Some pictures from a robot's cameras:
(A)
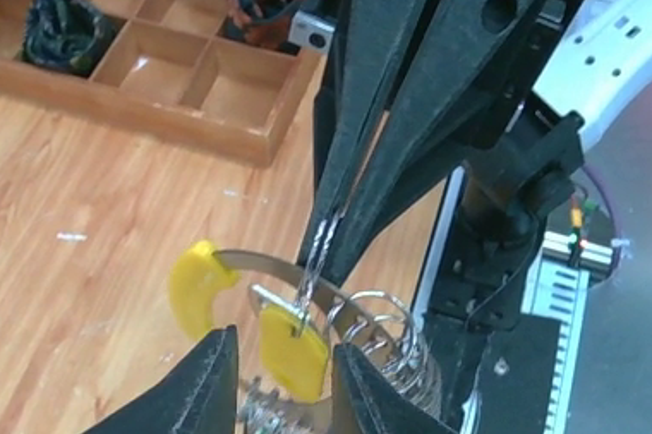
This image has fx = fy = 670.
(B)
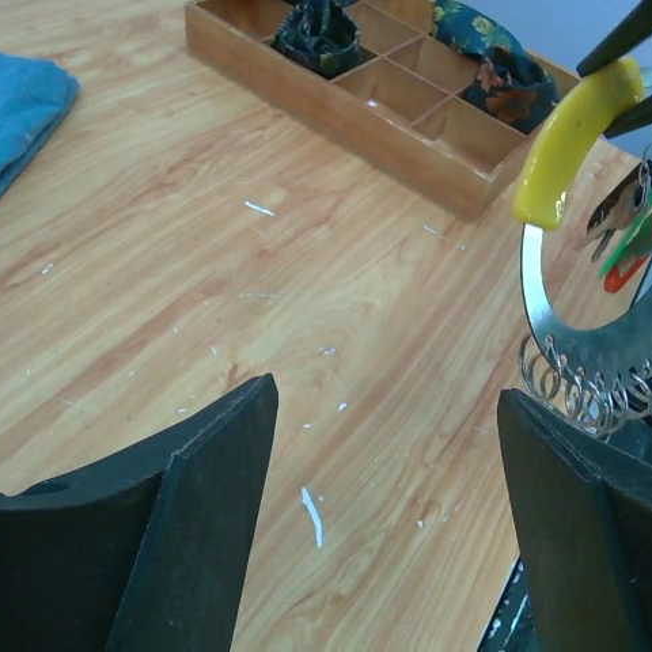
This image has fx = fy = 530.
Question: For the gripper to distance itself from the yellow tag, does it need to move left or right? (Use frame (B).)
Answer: left

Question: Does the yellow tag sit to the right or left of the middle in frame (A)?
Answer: left

